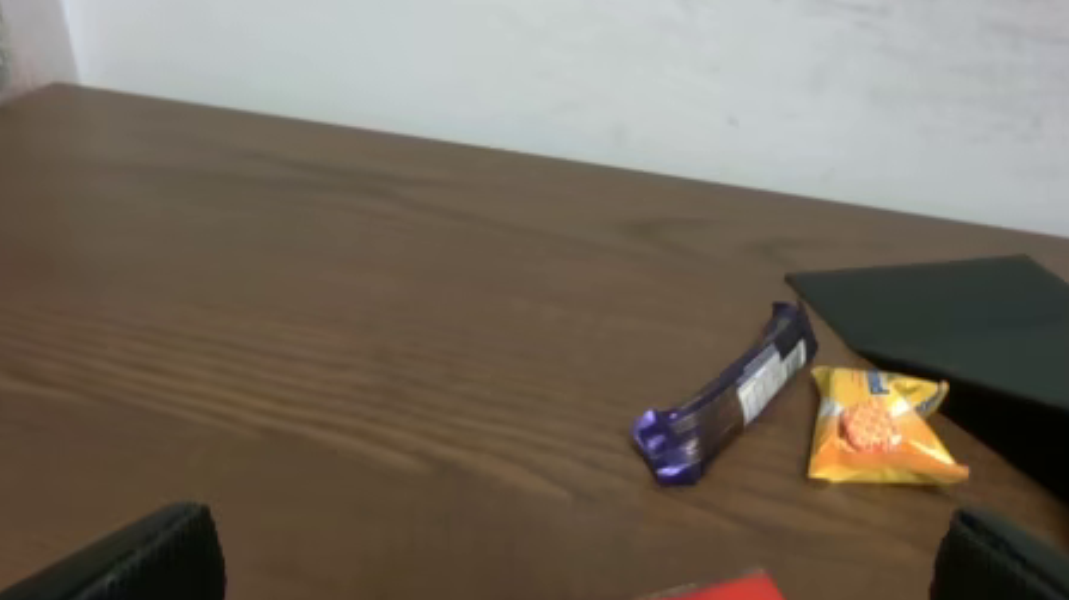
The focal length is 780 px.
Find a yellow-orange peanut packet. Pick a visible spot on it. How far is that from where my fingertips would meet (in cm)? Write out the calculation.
Where the fingertips would meet: pixel (565, 548), depth ≈ 9.5 cm
Yellow-orange peanut packet: pixel (878, 443), depth ≈ 33.5 cm
Forward = object depth - fingertip depth = 33.5 - 9.5 = 24.0 cm
Right of the fingertips ≈ 13.3 cm
Down from the fingertips ≈ 4.0 cm
Straight-line distance = sqrt(forward^2 + right^2 + down^2) = sqrt(24.0^2 + 13.3^2 + 4.0^2) = 27.7 cm
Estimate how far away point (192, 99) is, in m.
0.689
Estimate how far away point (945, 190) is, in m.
0.598
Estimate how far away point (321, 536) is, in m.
0.295
